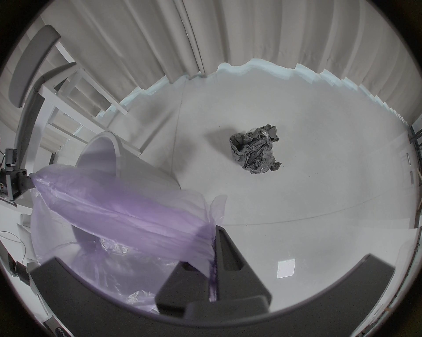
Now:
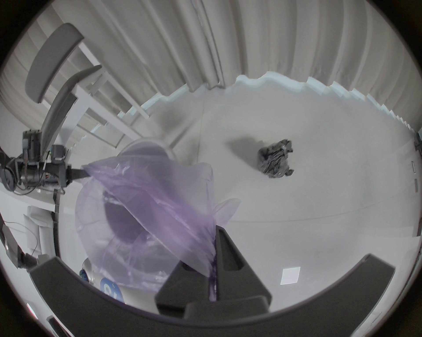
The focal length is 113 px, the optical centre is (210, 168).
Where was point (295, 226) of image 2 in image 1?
[285, 228]
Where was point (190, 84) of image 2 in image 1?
[169, 74]
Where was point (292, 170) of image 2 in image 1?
[279, 164]
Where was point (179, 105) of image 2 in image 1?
[157, 98]
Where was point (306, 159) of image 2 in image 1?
[296, 151]
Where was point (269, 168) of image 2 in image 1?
[249, 161]
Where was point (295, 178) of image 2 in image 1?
[283, 173]
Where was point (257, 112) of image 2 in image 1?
[240, 100]
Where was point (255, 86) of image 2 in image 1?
[239, 74]
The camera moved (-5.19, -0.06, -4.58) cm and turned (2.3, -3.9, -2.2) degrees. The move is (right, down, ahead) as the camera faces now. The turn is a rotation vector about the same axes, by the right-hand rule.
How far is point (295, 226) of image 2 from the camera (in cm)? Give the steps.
Same point in image 1: (285, 228)
Lens distortion: too large to triangulate
Depth ≈ 28.2 cm
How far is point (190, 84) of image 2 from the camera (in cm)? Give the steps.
Same point in image 1: (169, 74)
Lens distortion: too large to triangulate
Depth ≈ 55.2 cm
